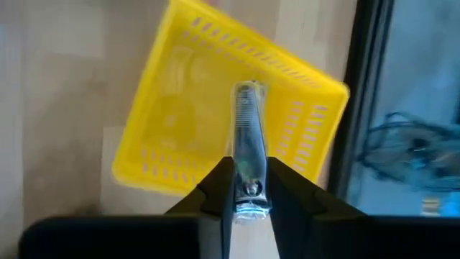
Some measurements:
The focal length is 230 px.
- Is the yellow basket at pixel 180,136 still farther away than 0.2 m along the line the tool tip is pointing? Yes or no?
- No.
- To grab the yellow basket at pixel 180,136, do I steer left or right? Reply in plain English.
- In the photo, the yellow basket at pixel 180,136 is found to the left of the gripper.
